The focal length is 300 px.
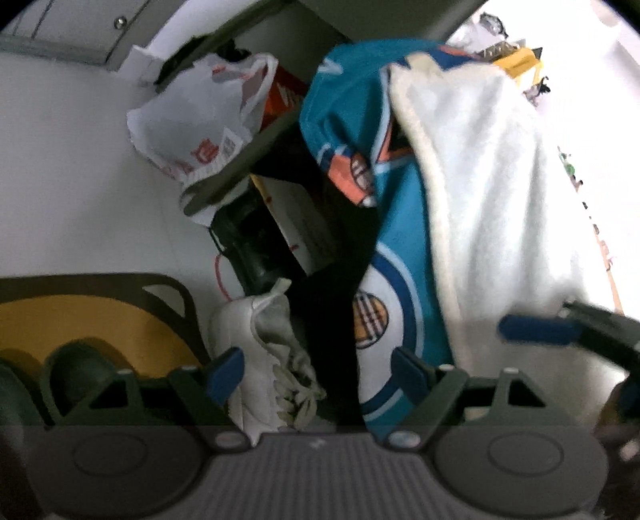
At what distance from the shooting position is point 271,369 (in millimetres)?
297

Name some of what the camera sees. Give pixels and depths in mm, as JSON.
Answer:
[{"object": "white sneaker", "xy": [272, 360], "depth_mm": 298}, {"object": "teal printed fabric", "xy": [348, 104], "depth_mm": 245}, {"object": "cream towel", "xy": [480, 180], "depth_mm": 196}]

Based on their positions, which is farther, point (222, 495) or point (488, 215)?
point (488, 215)

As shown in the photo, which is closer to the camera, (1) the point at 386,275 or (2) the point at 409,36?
(1) the point at 386,275

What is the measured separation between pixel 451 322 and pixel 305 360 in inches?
7.31

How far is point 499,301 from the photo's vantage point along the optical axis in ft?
0.634

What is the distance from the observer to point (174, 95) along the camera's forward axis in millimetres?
360

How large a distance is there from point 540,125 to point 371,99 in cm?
16.0

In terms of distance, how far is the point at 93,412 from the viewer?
0.194 ft

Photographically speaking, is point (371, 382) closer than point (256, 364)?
Yes

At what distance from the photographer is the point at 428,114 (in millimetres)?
202

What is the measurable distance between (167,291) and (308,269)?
20.8 cm

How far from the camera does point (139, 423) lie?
2.34 inches

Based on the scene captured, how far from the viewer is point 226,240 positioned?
459 mm

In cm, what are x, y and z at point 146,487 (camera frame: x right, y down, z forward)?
(-3.1, 3.8, 3.7)

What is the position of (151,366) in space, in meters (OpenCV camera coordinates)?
(-0.180, 0.092, 0.275)

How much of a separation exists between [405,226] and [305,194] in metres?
0.405

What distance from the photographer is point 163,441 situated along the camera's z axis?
0.052m
